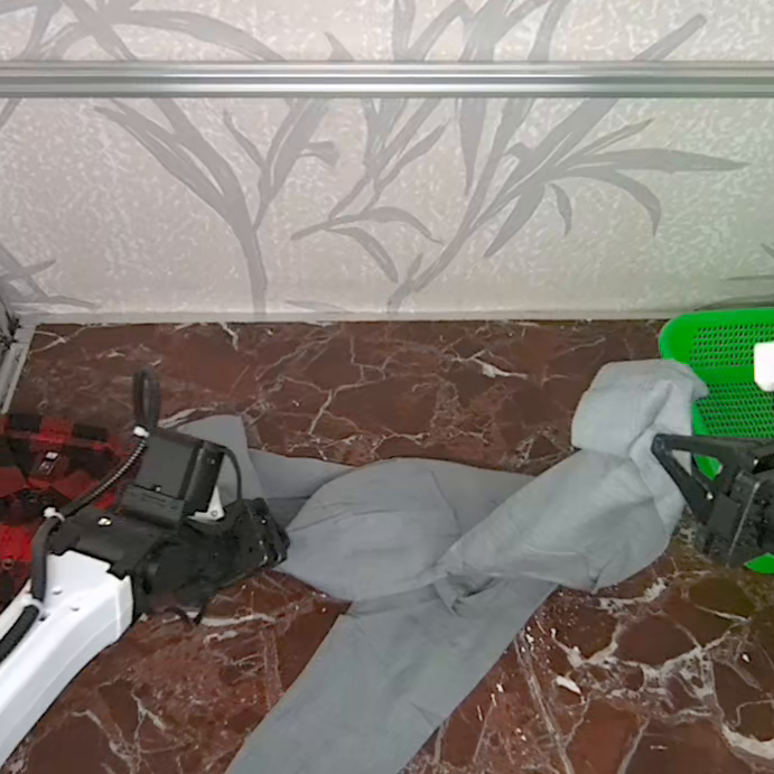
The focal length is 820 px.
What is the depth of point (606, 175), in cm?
111.0
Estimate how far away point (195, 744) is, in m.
0.857
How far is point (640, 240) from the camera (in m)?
1.196
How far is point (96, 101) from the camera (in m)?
1.010
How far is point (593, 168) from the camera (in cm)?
109.6
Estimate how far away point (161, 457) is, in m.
0.661
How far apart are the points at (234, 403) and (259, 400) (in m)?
0.035
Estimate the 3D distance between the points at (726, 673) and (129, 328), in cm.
91.8
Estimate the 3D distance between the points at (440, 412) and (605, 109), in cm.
44.5
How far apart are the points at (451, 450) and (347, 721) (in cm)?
37.7
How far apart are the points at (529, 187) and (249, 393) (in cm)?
48.0
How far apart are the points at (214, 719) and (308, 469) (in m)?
0.310
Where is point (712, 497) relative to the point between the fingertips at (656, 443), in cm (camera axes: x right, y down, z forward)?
2.2, 3.4, -4.4
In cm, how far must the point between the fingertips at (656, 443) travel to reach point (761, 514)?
10.2
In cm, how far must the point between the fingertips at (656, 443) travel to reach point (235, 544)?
38.0
